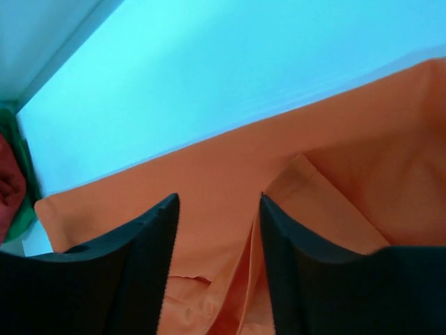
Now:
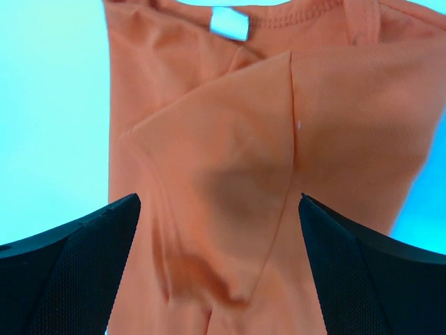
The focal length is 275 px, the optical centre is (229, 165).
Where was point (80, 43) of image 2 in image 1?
[82, 114]
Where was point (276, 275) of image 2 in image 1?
[203, 234]
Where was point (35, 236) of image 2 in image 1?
on the gripper
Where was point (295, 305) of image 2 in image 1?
[218, 254]
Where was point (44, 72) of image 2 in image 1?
[68, 139]
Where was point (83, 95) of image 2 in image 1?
[88, 146]
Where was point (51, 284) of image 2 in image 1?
on the gripper
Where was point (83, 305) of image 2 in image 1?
on the gripper
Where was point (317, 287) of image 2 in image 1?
on the gripper
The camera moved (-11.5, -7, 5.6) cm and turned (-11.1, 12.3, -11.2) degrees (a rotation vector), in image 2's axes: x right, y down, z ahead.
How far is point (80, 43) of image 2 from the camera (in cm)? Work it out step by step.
Same point in image 1: (82, 114)
Lens distortion: small
Without the rotation = (82, 114) rotated by (11.1, -12.3, 11.2) degrees = (2, 1)
Disparity in x = 2 - 80 = -78 px
Pixels from centre = 2 - 229 = -227 px
Depth = (focal length × move right - pixels from centre × move ahead) / disparity = (275 × (-11.5) - (-227) × 5.6) / (-78) = (-3162.5 - (-1271.2)) / (-78) = -1891.3 / (-78) = 24.2 cm
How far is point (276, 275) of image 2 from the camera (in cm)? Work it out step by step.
Same point in image 1: (203, 234)
Lens distortion: small
Without the rotation = (203, 234) rotated by (11.1, -12.3, 11.2) degrees = (135, 169)
Disparity in x = 135 - 276 = -141 px
Pixels from centre = 135 - 229 = -94 px
Depth = (focal length × move right - pixels from centre × move ahead) / disparity = (275 × (-11.5) - (-94) × 5.6) / (-141) = (-3162.5 - (-526.4)) / (-141) = -2636.1 / (-141) = 18.7 cm
